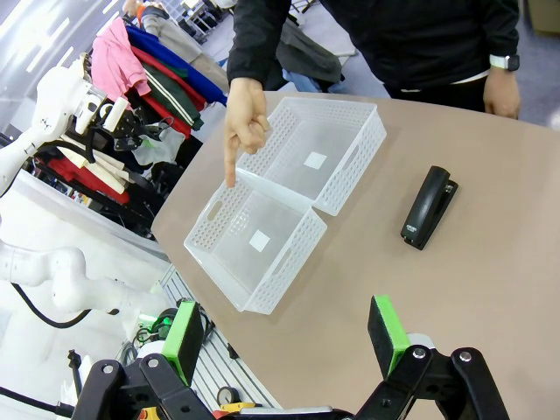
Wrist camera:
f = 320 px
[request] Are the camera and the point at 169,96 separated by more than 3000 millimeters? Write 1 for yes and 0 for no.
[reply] 0
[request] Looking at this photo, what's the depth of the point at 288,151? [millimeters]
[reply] 743 millimeters
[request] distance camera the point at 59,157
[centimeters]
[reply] 172.3 centimeters
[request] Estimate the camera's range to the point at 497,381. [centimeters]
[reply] 28.1 centimeters
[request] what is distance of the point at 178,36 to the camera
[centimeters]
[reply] 254.5 centimeters
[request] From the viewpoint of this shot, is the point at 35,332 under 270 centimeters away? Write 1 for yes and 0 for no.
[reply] 1
